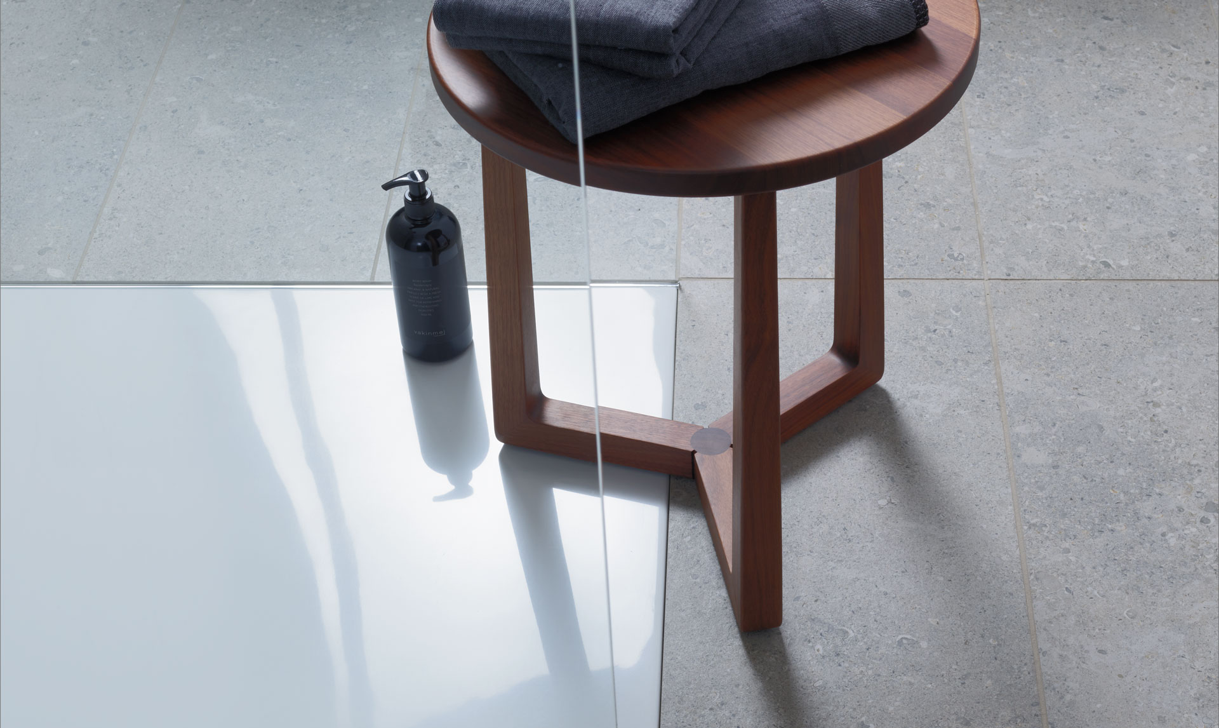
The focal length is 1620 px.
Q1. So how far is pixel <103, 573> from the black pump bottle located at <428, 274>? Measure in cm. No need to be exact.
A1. Estimated: 40 cm.

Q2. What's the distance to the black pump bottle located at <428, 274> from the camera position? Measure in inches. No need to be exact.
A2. Depth: 59 in.

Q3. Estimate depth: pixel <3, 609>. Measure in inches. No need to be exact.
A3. The camera is 48 in from pixel <3, 609>.

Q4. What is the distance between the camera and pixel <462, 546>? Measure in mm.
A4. Looks like 1653 mm.

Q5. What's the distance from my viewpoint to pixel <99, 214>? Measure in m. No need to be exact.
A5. That's 1.24 m.

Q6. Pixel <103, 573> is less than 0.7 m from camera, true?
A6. Nope

